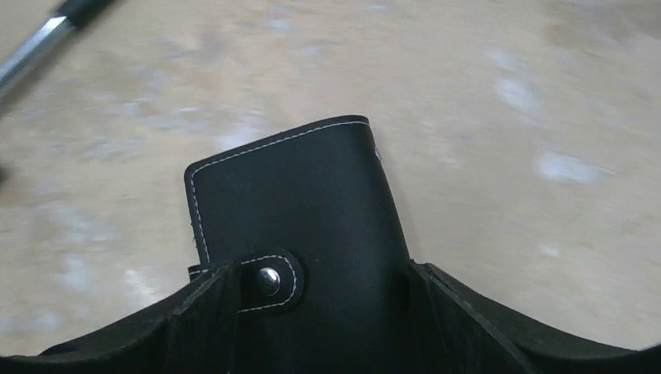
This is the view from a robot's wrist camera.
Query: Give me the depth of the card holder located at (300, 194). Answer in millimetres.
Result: 156 mm.
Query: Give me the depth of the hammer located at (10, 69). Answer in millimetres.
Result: 197 mm.
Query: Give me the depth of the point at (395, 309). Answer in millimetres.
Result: 144 mm.
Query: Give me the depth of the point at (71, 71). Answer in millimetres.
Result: 206 mm.
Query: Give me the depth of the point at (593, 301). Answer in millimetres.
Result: 161 mm.
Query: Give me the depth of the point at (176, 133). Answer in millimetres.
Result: 193 mm.
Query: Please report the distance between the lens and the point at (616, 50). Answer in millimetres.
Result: 188 mm.
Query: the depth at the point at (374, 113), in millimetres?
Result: 188 mm.
